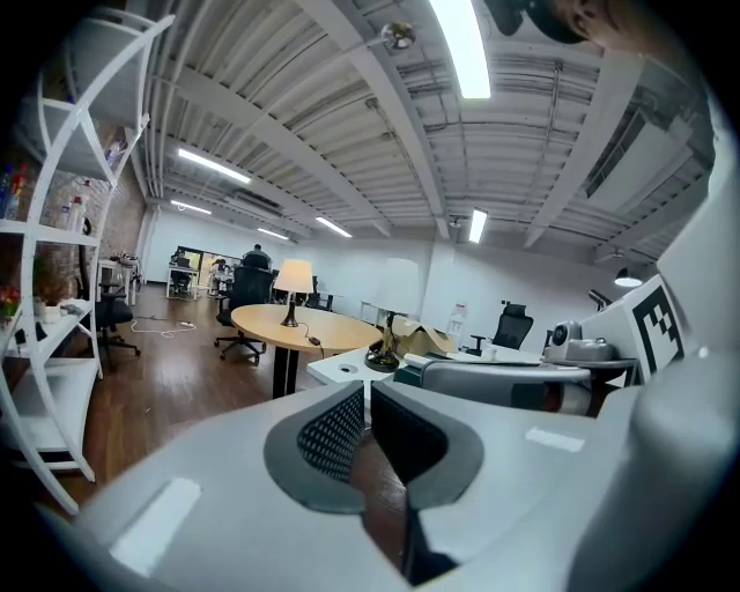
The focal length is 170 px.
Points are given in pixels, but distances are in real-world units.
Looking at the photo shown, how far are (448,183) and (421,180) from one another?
748 millimetres

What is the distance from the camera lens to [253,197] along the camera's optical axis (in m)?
3.746

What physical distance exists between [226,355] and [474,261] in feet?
16.120

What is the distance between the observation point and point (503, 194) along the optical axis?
223.1 centimetres

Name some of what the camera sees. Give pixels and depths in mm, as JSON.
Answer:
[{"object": "lit lamp", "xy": [295, 279], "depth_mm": 835}]

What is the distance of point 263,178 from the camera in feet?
10.047

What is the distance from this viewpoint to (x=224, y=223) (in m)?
4.193

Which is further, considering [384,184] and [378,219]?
[378,219]

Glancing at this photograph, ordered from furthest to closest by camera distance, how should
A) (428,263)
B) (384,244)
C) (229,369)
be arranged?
(384,244) → (428,263) → (229,369)

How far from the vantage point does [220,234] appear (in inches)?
168.25

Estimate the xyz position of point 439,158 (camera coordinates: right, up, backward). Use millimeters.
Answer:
(984, 1882, -1967)

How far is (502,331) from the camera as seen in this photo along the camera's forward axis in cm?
197.8

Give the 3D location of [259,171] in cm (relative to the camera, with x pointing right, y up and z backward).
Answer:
(-225.4, 252.2, -279.5)

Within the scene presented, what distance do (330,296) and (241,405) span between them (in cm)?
387.2

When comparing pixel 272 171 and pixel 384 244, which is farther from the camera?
pixel 384 244

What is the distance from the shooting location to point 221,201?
11.388ft

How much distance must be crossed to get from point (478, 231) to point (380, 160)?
6.475ft

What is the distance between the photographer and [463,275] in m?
3.889
